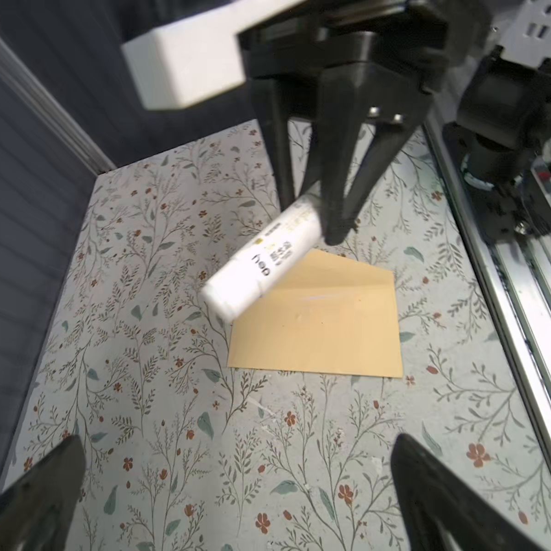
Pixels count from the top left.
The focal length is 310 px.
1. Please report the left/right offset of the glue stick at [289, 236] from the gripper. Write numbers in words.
Right three centimetres.
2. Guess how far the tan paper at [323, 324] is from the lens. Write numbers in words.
Forty centimetres.
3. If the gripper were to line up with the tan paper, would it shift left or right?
Right.
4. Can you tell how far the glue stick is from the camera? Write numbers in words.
Sixteen centimetres.
